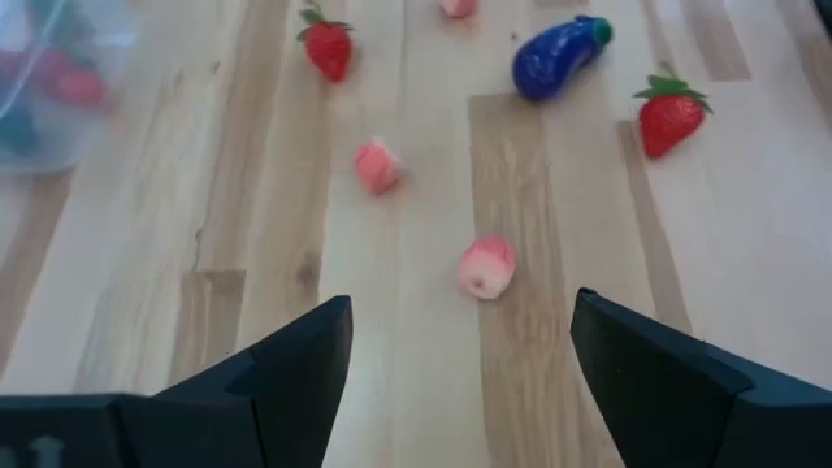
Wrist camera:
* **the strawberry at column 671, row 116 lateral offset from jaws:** 0.127 m right
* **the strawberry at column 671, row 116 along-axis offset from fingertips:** 0.142 m
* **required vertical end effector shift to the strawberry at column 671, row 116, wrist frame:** 0.040 m up
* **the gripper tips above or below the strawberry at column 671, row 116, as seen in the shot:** below
